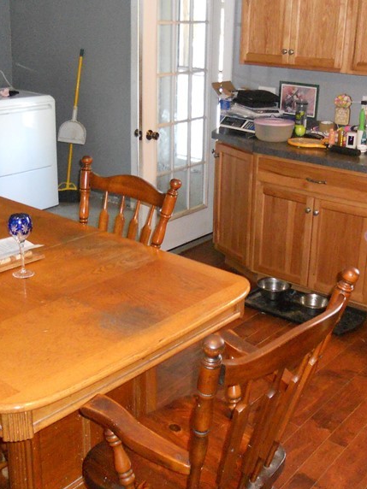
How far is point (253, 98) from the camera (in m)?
4.506
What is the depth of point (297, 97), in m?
4.554
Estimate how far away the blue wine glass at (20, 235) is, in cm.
245.6
